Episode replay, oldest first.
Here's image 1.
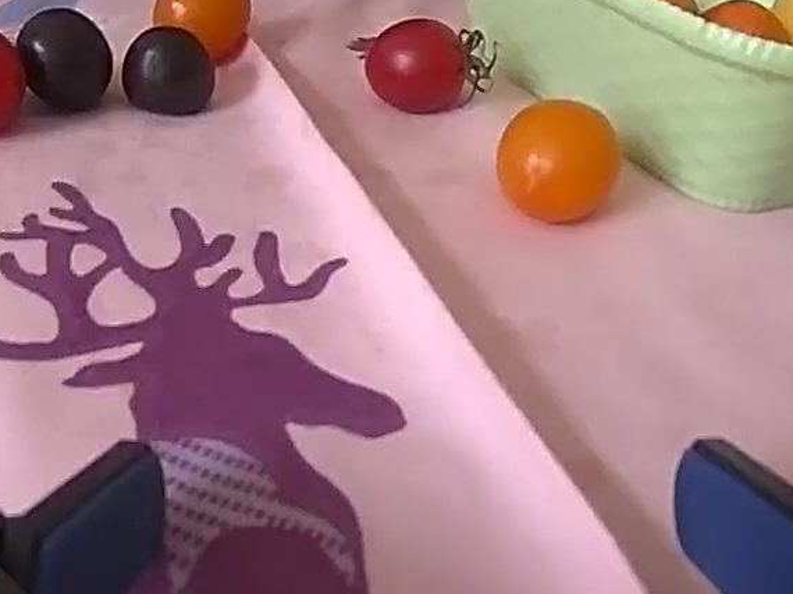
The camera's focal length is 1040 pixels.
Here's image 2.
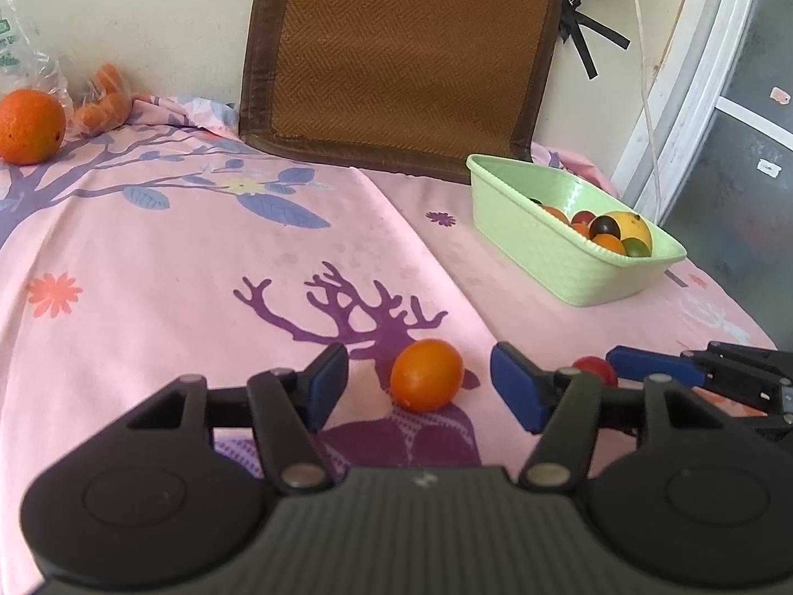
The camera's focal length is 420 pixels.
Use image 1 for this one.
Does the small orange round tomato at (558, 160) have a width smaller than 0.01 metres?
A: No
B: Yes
A
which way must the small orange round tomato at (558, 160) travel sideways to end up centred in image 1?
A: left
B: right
A
